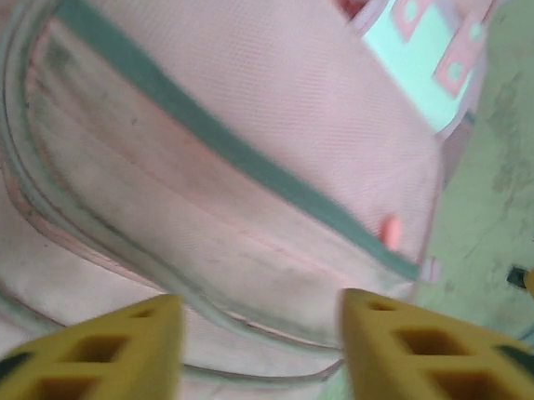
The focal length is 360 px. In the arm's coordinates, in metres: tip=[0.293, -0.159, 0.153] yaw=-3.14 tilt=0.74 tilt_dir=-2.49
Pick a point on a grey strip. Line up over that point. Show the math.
Grey strip: pixel (75, 13)
Going straight down, the gripper lands at: (194, 271)
Offset right in the picture ≈ -0.034 m
Offset up in the picture ≈ 0.084 m
Picture right, in the arm's axes = (cos(yaw), sin(yaw)) = (cos(-3.14), sin(-3.14)) = (-1.000, -0.002)
Picture up, in the arm's axes = (-sin(yaw), cos(yaw)) = (0.002, -1.000)
Move = offset right × picture right + offset up × picture up = -0.034 × (-1.000, -0.002) + 0.084 × (0.002, -1.000) = (0.034, -0.084) m
New position = tip + move = (0.293, -0.159) + (0.034, -0.084) = (0.327, -0.243) m
Distance to move = √(0.034² + (-0.084)²) = 0.091 m
Lined up already (within 0.02 m)? 0.091 ≥ 0.02, so no
